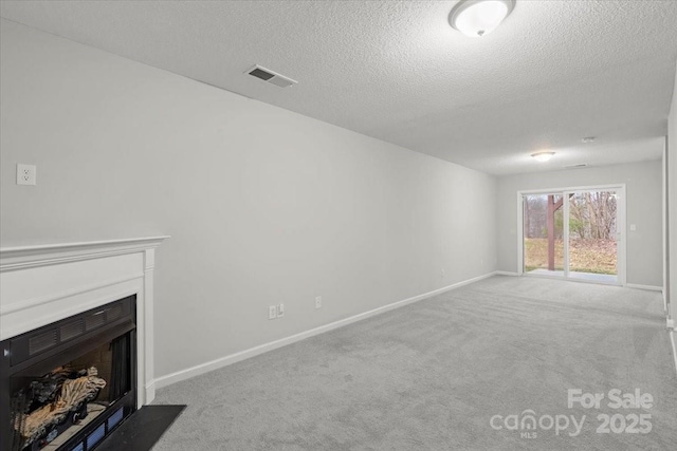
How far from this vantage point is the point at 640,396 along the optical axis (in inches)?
93.0

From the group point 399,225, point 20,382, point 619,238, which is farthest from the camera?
point 619,238

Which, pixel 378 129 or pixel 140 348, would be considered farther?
pixel 378 129

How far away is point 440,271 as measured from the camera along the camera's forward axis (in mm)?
5949

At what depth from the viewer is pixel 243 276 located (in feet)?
10.2

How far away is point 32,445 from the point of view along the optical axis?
62.6 inches

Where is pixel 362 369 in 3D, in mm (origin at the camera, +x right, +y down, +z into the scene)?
(210, 1268, 2865)

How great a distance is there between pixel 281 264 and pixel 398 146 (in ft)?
9.07

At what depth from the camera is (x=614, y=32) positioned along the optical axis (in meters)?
2.06

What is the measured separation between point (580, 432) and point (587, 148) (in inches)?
188

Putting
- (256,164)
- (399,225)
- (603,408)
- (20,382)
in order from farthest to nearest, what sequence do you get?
1. (399,225)
2. (256,164)
3. (603,408)
4. (20,382)

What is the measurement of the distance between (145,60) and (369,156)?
2.83m

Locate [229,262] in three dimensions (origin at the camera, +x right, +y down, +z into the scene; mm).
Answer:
(-1007, 341, 2992)

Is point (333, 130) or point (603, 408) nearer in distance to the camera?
point (603, 408)

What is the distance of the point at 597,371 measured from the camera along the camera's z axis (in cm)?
277

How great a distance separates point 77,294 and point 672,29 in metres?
3.89

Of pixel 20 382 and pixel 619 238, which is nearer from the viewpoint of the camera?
pixel 20 382

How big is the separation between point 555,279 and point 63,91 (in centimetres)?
857

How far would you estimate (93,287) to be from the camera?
75.7 inches

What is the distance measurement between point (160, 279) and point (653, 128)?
5855 millimetres

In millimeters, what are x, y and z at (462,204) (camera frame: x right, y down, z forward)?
(2558, -435, 6691)

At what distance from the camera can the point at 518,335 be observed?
3658 millimetres

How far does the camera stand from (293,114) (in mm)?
3557
